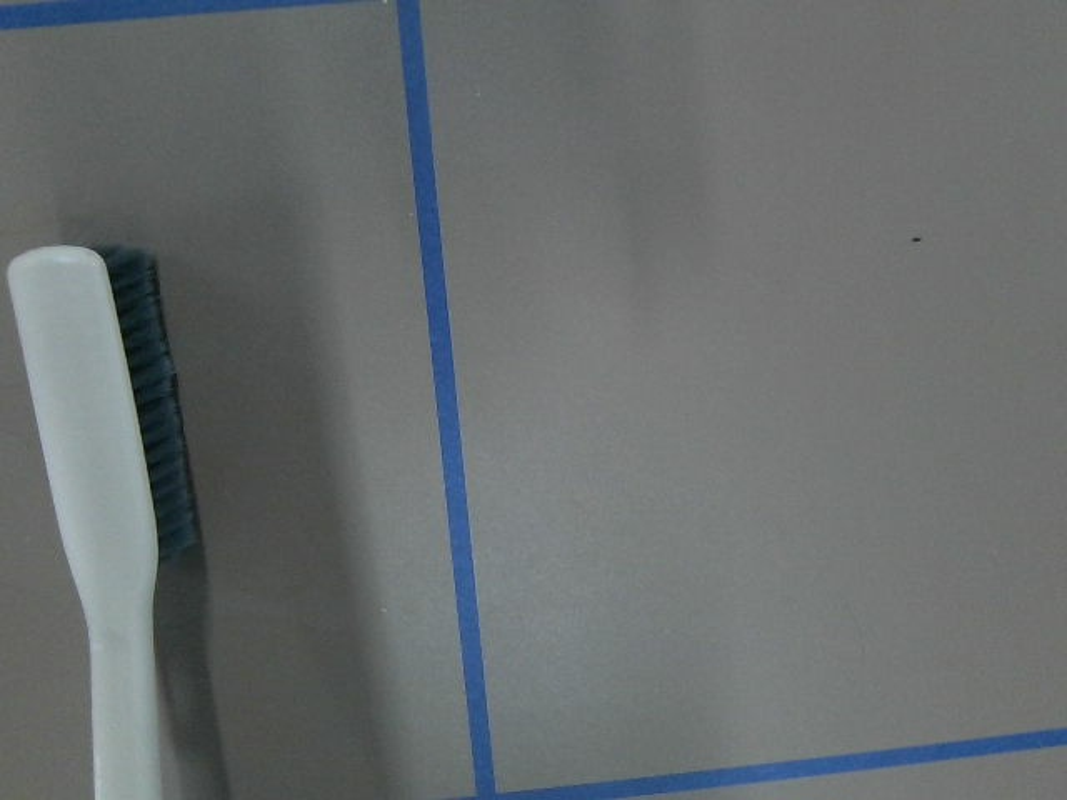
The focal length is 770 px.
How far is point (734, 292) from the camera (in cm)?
36.7
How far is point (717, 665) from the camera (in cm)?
39.1
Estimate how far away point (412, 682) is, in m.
0.39
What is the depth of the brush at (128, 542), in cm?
31.9
